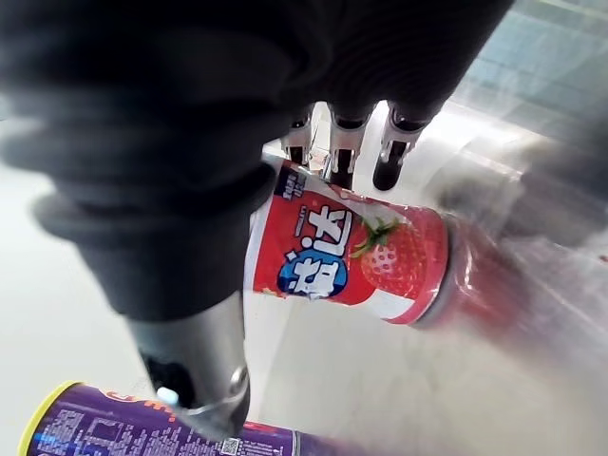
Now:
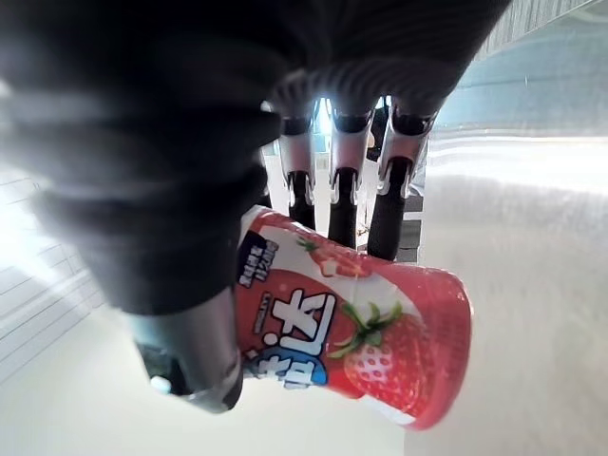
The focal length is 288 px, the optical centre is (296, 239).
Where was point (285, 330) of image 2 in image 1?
moved
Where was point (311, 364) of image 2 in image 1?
moved
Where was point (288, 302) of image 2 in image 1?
moved
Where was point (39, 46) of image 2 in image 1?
on the gripper
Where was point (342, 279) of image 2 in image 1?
moved
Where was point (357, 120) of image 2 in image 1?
on the gripper
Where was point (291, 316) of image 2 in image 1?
moved
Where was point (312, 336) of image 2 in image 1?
moved
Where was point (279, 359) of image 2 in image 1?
moved
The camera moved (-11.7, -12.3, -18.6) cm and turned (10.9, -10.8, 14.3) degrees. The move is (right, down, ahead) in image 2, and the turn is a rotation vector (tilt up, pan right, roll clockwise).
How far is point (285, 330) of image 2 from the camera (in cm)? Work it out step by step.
In image 1: it moved, so can't triangulate
Depth by eye ≈ 9.3 cm
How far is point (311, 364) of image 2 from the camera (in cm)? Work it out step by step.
In image 1: it moved, so can't triangulate
Depth by eye ≈ 9.5 cm
